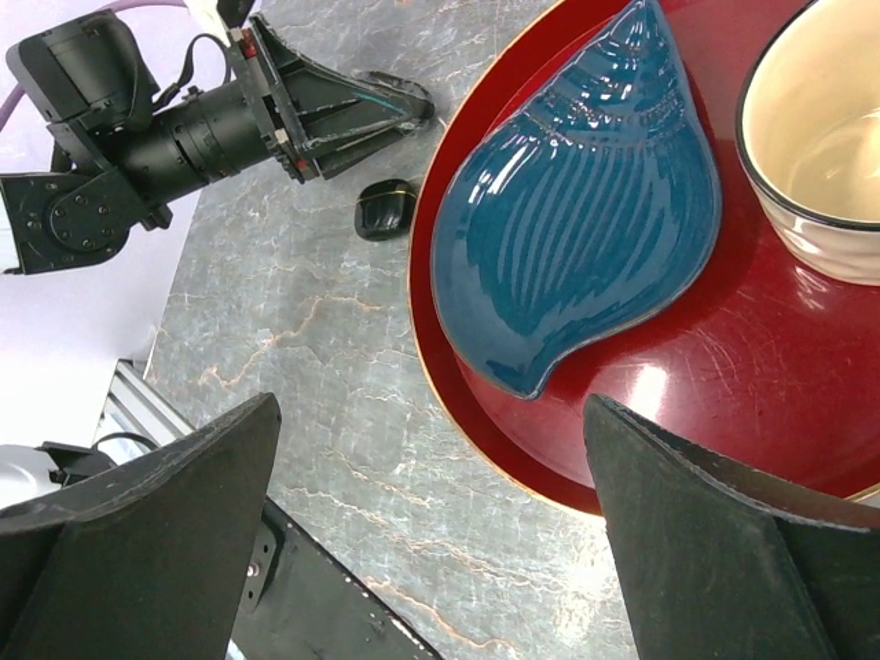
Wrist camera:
**Along the approach direction, how far must the gripper still advance to reach the cup at pixel [807, 113]? Answer in a sentence.**
The forward distance from the fingertips along the approach axis to the cup at pixel [807, 113] is 11.3 centimetres.

**Identify whether the blue shell-shaped dish at pixel [579, 220] is left or right of the gripper in the image. Answer in a sentence.**
With respect to the fingers, the blue shell-shaped dish at pixel [579, 220] is located on the right.

**Where does the cup at pixel [807, 113] sit laterally compared with the fingertips? Answer in a sentence.**
The left/right gap between the gripper fingers and the cup at pixel [807, 113] measures 14.4 centimetres to the right.

